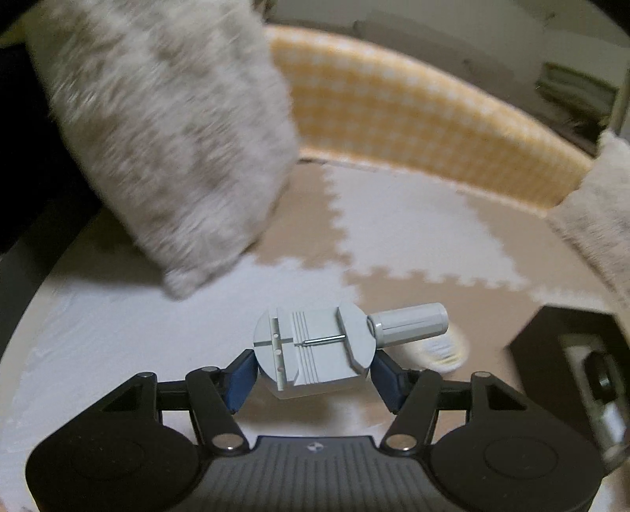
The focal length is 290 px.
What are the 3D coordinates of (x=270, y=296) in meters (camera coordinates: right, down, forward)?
(-0.039, 0.009, 0.259)

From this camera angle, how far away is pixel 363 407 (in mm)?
199

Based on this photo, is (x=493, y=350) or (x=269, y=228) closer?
(x=493, y=350)

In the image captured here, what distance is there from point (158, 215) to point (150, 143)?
56 mm

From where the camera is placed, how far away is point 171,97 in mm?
155

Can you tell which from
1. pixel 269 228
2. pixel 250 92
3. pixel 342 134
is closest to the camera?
pixel 250 92

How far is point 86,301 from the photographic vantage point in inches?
8.34

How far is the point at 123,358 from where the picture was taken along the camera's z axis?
0.187 metres

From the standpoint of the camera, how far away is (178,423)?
16.5cm

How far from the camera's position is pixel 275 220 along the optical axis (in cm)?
34.7

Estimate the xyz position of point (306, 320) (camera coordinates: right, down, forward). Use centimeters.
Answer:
(-0.4, 1.6, 14.1)

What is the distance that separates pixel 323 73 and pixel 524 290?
446 mm

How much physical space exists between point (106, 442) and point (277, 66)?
0.493 meters

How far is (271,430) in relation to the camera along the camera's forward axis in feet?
0.578

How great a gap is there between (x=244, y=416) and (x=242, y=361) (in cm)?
8.3

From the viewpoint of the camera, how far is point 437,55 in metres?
1.231

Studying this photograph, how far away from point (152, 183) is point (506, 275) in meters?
0.434

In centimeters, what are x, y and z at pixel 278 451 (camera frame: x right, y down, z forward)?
(-0.8, 3.7, 5.8)

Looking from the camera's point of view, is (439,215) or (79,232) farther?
(439,215)

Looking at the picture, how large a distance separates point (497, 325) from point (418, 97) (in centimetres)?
37.9

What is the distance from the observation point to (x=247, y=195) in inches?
9.93

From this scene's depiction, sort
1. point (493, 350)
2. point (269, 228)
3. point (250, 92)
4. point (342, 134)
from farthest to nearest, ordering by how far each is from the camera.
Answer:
1. point (342, 134)
2. point (269, 228)
3. point (493, 350)
4. point (250, 92)
